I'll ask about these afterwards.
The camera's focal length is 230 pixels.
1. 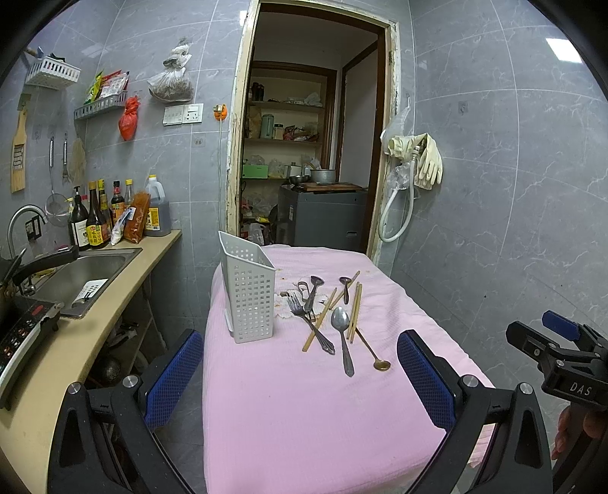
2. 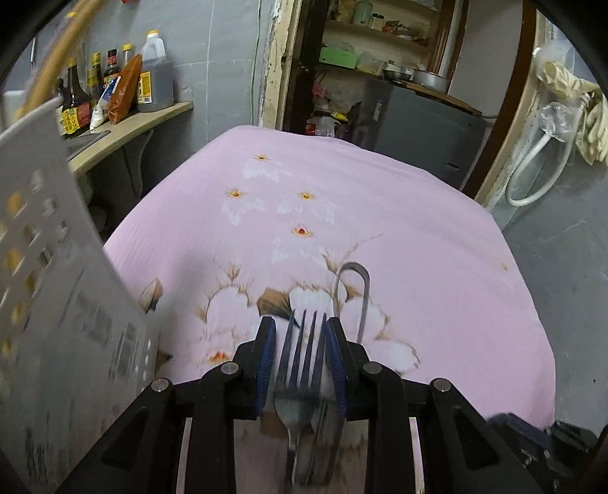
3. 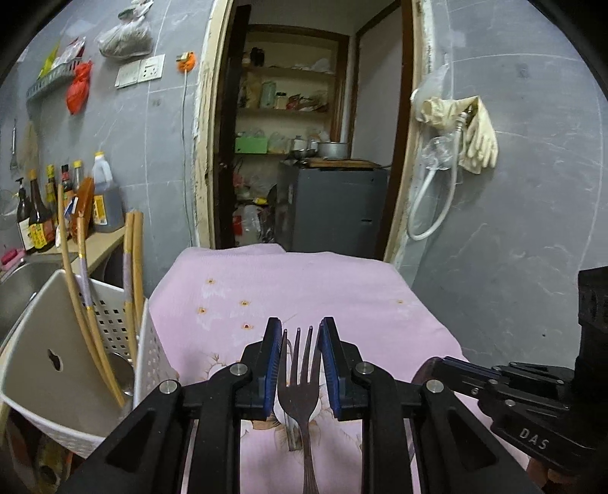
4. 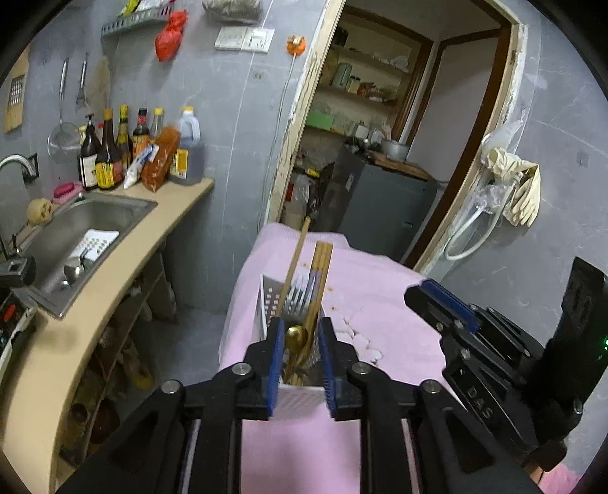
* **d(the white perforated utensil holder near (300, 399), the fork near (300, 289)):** 115mm
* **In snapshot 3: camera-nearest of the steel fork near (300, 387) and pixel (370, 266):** The steel fork near (300, 387)
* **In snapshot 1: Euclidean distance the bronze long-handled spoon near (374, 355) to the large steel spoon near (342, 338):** 70mm
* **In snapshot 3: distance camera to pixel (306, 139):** 1789mm
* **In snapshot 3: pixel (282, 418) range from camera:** 202mm
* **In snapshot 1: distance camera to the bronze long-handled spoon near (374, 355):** 372mm
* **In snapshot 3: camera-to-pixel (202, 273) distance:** 384mm
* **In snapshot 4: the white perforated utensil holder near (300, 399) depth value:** 187mm
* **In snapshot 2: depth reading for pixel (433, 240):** 213mm
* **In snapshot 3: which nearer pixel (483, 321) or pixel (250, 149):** Pixel (483, 321)
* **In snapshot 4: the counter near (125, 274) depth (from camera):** 352mm
